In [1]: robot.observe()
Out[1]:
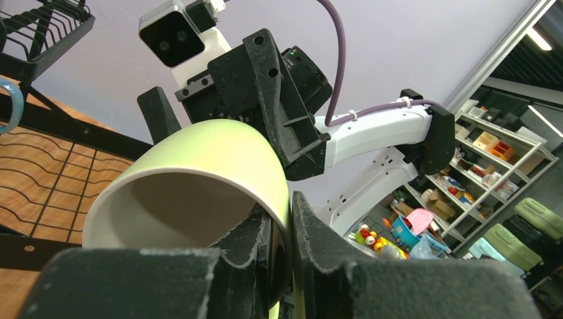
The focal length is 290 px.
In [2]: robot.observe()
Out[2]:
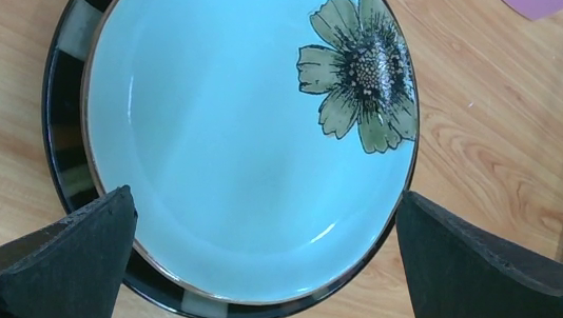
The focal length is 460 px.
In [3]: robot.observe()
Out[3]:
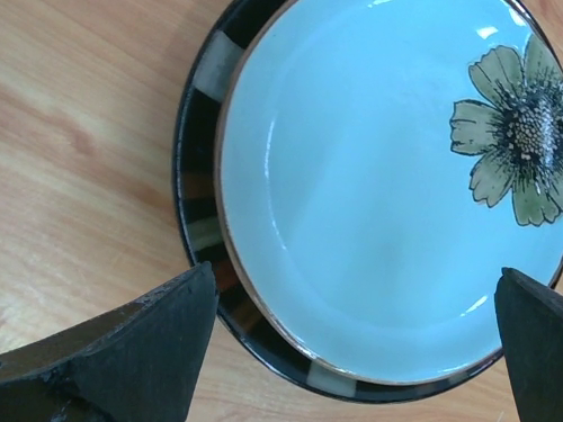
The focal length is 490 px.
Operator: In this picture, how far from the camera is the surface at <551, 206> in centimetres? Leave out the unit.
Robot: 25.2
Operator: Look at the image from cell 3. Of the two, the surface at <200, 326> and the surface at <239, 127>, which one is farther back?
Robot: surface at <239, 127>
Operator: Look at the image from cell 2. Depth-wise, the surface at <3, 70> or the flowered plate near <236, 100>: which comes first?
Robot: surface at <3, 70>
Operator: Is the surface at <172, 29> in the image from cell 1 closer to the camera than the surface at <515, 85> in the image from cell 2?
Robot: Yes
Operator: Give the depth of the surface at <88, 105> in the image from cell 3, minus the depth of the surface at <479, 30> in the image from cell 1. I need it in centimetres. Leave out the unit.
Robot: -51.3
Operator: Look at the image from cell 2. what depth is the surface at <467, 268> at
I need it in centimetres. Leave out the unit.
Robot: 9.9
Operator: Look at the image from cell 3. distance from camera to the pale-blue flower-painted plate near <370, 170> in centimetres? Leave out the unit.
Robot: 23.4
